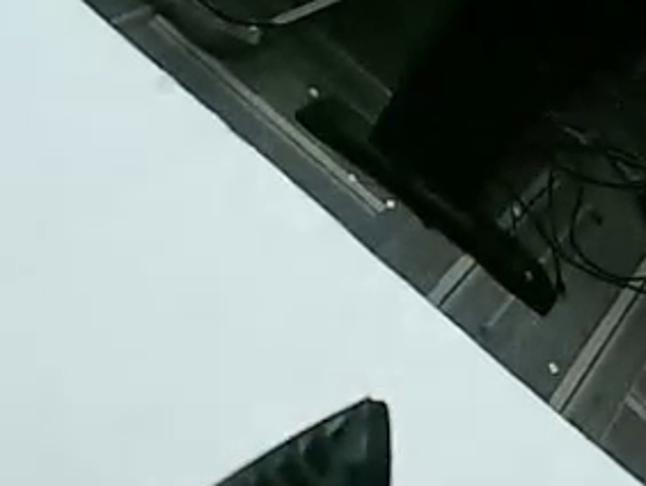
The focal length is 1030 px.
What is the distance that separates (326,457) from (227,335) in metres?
0.316

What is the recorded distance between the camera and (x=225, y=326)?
435mm

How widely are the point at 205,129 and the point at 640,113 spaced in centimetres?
155.0

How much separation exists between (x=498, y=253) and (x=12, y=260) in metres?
1.125

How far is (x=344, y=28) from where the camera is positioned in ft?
5.678

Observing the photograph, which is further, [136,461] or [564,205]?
[564,205]

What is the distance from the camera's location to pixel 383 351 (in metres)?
0.455

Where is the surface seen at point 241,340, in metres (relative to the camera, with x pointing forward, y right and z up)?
(0.433, -0.033, -0.040)

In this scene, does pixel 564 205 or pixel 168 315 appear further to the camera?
pixel 564 205

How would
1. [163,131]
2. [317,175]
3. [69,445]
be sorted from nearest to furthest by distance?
1. [69,445]
2. [163,131]
3. [317,175]

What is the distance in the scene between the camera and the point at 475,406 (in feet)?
1.485

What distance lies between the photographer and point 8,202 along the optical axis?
0.439 metres

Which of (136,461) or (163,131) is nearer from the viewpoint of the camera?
(136,461)

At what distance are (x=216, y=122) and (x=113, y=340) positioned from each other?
14.0 centimetres

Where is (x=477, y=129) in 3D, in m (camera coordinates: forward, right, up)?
(1.387, 0.208, 0.154)

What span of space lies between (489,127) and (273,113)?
0.336 meters

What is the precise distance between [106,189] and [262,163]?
0.078 meters

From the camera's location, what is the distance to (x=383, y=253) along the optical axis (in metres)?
1.440

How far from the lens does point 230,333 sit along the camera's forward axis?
43.4 cm

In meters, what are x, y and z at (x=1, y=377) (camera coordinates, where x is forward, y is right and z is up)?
(0.390, -0.115, -0.049)

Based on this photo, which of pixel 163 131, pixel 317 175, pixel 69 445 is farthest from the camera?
pixel 317 175

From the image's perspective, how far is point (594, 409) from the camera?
1.394m

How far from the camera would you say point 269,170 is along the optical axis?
50.3 centimetres
